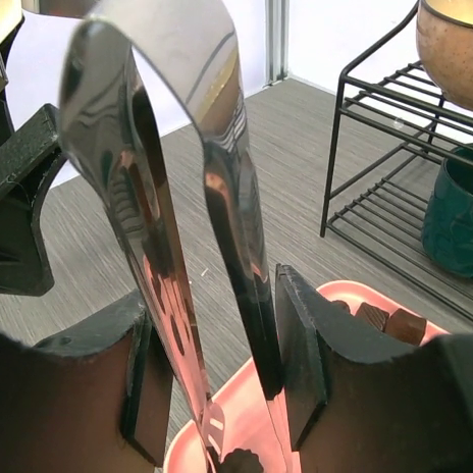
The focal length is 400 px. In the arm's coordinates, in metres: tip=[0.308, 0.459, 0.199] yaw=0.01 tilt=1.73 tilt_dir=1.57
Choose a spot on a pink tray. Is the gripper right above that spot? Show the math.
Pink tray: pixel (249, 429)
Spot straight below the gripper: (250, 450)
Offset right in the image ≈ -0.001 m
Offset up in the image ≈ 0.015 m
Image right, in the arm's axes = (cos(yaw), sin(yaw)) = (cos(0.01), sin(0.01)) = (1.000, 0.010)
Image up, in the arm's axes = (-sin(yaw), cos(yaw)) = (-0.010, 1.000)
Move = offset right × image right + offset up × image up = -0.001 × (1.000, 0.010) + 0.015 × (-0.010, 1.000) = (-0.001, 0.015) m
Goal = tip + move = (0.308, 0.459) + (-0.001, 0.015) = (0.307, 0.474) m
Length of the move = √((-0.001)² + 0.015²) = 0.015 m
Lined up (within 0.02 m)? 0.015 < 0.02, so yes
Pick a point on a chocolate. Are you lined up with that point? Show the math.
Chocolate: pixel (405, 325)
Spot straight below the gripper: (250, 450)
Offset right in the image ≈ 0.121 m
Offset up in the image ≈ 0.079 m
Image right, in the arm's axes = (cos(yaw), sin(yaw)) = (cos(0.01), sin(0.01)) = (1.000, 0.010)
Image up, in the arm's axes = (-sin(yaw), cos(yaw)) = (-0.010, 1.000)
Move = offset right × image right + offset up × image up = 0.121 × (1.000, 0.010) + 0.079 × (-0.010, 1.000) = (0.120, 0.080) m
Goal = tip + move = (0.308, 0.459) + (0.120, 0.080) = (0.428, 0.539) m
Length of the move = √(0.120² + 0.080²) = 0.144 m
Lined up (within 0.02 m)? 0.144 ≥ 0.02, so no
